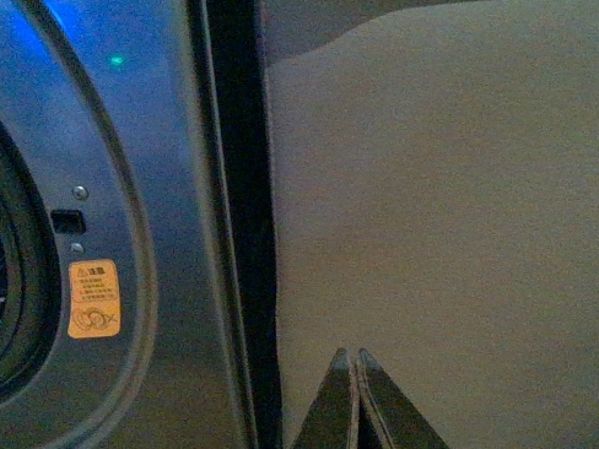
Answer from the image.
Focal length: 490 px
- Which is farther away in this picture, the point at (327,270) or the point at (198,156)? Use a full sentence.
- Comparing the point at (327,270) with the point at (198,156), the object at greater depth is the point at (327,270).
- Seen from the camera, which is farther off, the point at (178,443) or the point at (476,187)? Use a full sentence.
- Between the point at (178,443) and the point at (476,187), the one lying at greater depth is the point at (178,443).
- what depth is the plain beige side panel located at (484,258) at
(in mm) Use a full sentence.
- The distance from the camera to the plain beige side panel located at (484,258) is 286 mm.
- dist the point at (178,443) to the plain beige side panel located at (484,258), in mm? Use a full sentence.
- A straight line from the point at (178,443) to the plain beige side panel located at (484,258) would be 252 mm long.
